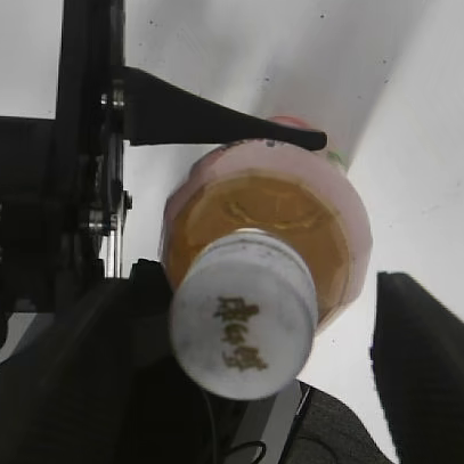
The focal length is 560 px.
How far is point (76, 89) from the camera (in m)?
0.17
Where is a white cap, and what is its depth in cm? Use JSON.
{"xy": [245, 300], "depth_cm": 10.8}
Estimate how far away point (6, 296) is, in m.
0.17
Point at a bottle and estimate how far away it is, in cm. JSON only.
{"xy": [265, 249], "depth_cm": 11.5}
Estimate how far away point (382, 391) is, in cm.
11.5
